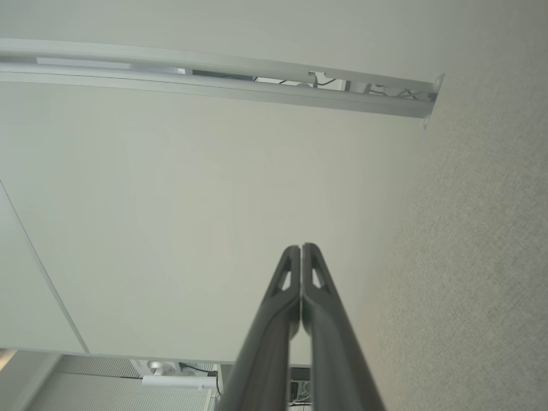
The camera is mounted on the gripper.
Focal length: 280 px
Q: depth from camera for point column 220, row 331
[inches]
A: About 38.7 in.
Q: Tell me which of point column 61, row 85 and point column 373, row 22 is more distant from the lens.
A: Point column 61, row 85.
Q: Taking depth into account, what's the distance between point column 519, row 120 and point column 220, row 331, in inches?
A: About 40.1 in.
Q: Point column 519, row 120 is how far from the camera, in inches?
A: About 7.0 in.
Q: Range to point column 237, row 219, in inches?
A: About 30.1 in.
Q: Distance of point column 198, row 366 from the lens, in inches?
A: About 53.6 in.
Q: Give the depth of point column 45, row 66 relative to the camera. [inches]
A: About 24.3 in.
